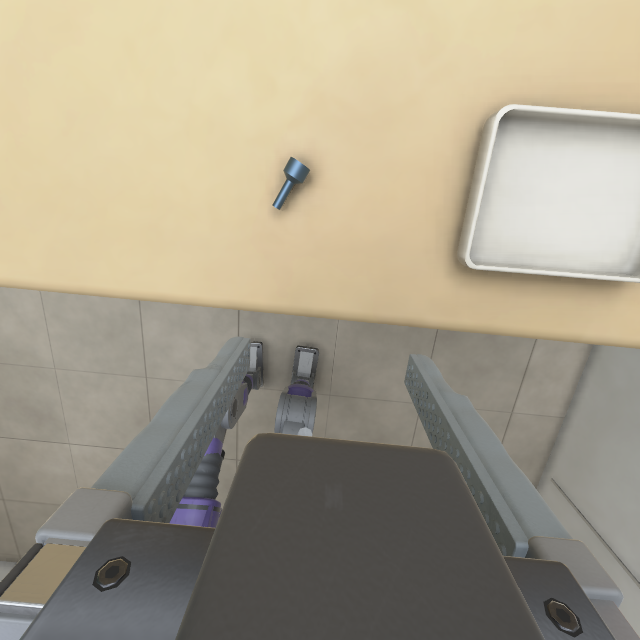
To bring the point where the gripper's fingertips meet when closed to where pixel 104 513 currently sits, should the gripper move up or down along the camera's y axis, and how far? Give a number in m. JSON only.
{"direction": "down", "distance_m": 0.018}

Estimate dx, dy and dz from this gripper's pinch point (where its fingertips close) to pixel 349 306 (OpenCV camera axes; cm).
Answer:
(1.7, -3.1, 6.4)

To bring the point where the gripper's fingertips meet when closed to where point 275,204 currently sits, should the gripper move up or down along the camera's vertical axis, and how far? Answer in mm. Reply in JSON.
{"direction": "up", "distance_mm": 93}

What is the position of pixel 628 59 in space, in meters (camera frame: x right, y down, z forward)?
(0.173, -0.146, 0.181)

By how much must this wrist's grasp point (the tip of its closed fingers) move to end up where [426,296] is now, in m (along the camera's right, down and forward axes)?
(0.071, -0.038, 0.060)

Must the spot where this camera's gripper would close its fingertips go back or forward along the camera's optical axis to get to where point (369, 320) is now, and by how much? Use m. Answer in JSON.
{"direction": "forward", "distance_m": 0.070}

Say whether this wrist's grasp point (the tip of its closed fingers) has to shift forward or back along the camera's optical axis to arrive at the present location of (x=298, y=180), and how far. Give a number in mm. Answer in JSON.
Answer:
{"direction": "forward", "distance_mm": 27}

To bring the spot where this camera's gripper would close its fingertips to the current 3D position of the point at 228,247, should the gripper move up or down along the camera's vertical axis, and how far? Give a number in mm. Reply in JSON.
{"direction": "up", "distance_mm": 70}

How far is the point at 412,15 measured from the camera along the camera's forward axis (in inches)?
6.98

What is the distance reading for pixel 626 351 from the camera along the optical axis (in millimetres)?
1009

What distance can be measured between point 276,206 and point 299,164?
2.8cm

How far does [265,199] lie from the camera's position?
8.26 inches

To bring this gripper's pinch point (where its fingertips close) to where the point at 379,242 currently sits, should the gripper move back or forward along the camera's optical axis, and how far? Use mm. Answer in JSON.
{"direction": "forward", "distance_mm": 49}

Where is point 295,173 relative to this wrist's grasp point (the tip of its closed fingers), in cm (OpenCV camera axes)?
(-1.9, -10.8, 2.4)

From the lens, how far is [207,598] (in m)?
0.03

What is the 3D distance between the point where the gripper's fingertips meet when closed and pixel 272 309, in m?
0.08

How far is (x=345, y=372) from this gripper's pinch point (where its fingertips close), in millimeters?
1046

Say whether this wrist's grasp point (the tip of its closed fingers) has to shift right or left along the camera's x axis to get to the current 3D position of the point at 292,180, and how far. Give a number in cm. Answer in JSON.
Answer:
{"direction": "left", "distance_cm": 2.1}
